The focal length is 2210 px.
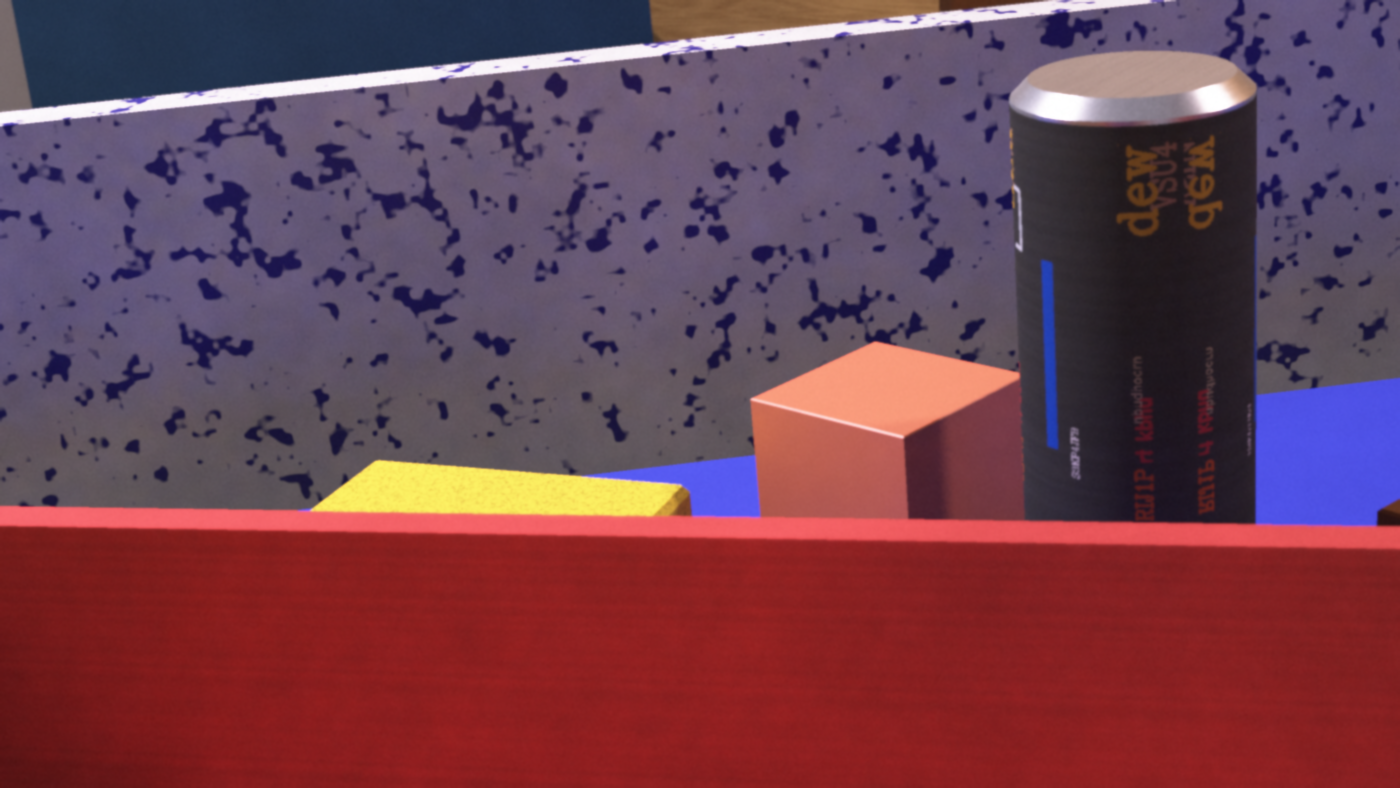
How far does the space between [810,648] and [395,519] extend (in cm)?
8.6

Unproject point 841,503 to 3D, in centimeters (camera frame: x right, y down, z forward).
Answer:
(3.5, 2.7, 54.3)

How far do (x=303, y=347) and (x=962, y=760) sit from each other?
350mm

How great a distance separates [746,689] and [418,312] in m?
0.313

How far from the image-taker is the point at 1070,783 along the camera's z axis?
0.415 m

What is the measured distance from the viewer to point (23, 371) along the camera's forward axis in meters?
0.701

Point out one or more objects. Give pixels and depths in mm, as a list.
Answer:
- can (1136, 288): 470 mm

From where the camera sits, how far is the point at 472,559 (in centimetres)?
42.7

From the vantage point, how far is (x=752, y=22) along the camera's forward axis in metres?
3.036

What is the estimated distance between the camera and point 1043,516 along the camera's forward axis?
50.4 cm

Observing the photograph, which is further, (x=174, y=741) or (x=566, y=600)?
(x=174, y=741)

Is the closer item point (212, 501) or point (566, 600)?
point (566, 600)

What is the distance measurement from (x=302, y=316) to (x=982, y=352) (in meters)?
0.223

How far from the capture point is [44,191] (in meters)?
0.682

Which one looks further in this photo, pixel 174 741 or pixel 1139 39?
pixel 1139 39

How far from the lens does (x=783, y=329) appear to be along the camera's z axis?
0.723 meters

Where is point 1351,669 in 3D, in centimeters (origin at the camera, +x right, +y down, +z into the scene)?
(11.6, 4.9, 39.4)

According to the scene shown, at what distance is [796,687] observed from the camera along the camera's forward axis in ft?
1.381
